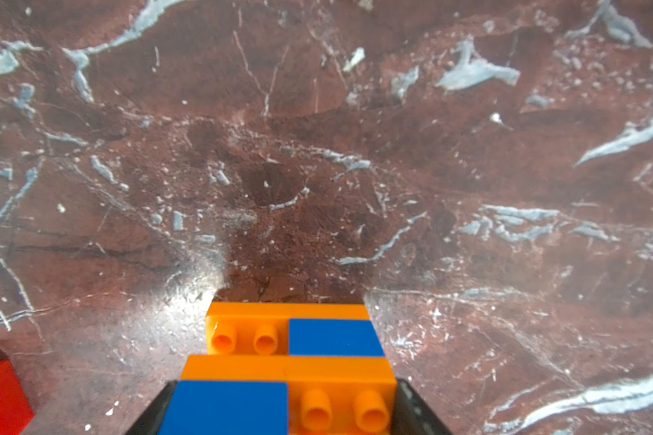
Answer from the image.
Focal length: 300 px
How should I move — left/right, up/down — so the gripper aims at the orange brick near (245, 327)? left by 1.5 centimeters, up by 0.8 centimeters
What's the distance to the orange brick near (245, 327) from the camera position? ~10.9 centimeters
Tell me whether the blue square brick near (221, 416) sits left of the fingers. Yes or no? yes
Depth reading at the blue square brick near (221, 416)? ~7.4 centimeters
